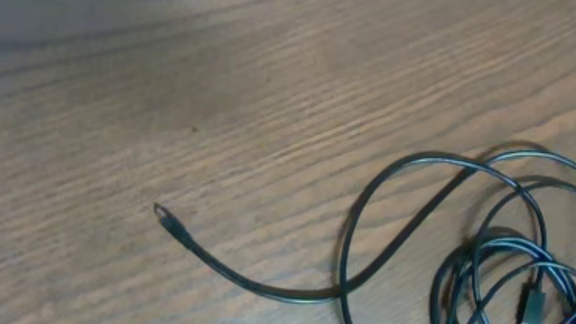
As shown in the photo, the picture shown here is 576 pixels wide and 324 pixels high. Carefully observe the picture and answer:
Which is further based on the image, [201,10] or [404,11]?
[404,11]

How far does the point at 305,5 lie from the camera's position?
38.9cm

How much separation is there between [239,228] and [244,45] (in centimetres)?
13.0

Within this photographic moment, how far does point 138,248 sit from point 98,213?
1.28 inches

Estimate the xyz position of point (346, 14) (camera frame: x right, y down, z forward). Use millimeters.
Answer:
(46, -113, 394)

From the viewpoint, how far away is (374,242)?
35.4cm

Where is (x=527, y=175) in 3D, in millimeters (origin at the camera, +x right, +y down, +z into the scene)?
(195, 11, 390)

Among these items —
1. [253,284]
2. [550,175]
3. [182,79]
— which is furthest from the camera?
[550,175]

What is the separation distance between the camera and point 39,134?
335mm

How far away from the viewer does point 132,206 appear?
0.33 m

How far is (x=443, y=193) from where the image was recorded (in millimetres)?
372

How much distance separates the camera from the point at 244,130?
1.173ft

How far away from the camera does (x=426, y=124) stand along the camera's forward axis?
38.4 cm

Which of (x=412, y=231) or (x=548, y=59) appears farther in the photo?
(x=548, y=59)

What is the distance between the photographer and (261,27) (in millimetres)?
379

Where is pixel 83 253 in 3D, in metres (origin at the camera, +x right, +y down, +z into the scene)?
(-0.122, 0.056, 0.322)

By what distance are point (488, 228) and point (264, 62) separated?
20.9cm

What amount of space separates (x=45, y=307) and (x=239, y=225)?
12.1cm

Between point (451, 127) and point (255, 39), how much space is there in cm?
16.2

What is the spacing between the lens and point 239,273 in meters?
0.33

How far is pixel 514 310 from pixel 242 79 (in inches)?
10.47

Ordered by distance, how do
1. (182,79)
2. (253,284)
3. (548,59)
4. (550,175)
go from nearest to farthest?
(253,284)
(182,79)
(550,175)
(548,59)

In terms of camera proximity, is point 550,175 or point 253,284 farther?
point 550,175
